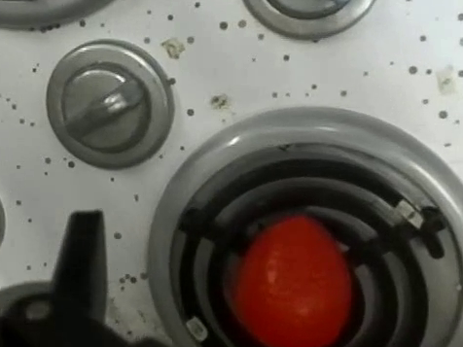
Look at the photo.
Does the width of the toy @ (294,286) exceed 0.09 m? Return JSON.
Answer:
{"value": false}
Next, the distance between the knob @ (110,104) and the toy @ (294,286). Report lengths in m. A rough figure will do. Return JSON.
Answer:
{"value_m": 0.10}
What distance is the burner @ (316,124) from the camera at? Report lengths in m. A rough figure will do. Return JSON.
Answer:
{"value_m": 0.27}
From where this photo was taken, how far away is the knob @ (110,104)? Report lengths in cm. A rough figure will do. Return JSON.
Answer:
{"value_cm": 28}
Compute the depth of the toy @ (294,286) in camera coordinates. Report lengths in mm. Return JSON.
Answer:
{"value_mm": 261}
